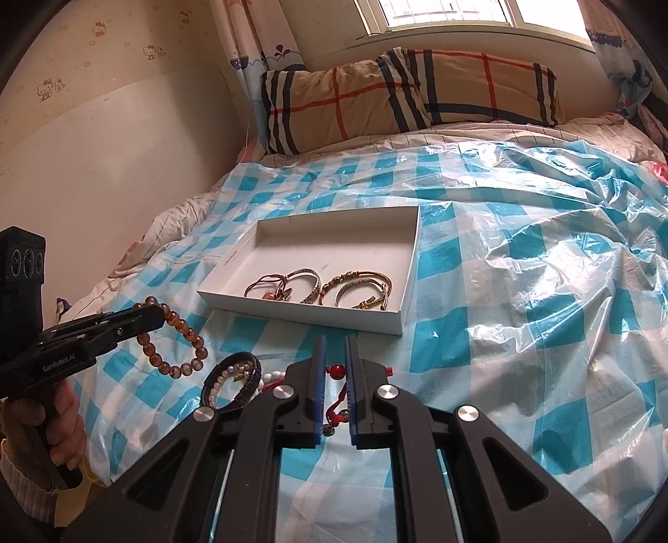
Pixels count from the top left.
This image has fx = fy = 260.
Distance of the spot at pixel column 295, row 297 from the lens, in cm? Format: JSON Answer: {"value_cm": 32.0}
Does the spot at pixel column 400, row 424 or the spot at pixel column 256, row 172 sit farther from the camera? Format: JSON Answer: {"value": "spot at pixel column 256, row 172"}
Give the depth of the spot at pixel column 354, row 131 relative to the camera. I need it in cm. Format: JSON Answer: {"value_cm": 81.0}
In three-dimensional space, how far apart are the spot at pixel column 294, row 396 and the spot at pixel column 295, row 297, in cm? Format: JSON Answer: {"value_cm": 24.6}
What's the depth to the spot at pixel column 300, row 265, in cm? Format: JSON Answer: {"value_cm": 36.9}
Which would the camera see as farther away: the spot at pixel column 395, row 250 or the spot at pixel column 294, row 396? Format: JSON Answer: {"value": "spot at pixel column 395, row 250"}
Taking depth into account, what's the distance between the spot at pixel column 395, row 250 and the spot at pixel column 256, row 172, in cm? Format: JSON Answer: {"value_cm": 65.7}
